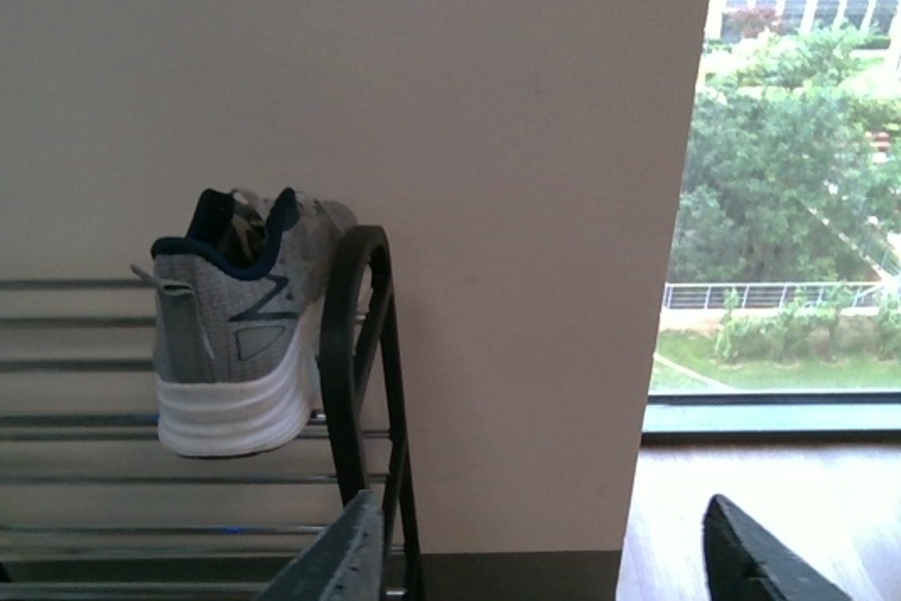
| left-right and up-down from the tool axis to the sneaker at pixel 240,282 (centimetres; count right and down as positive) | (-13.1, 5.9) |
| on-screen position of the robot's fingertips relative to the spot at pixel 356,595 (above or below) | above |
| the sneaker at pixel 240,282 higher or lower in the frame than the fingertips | higher |
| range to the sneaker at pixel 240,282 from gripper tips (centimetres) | 26.6 |
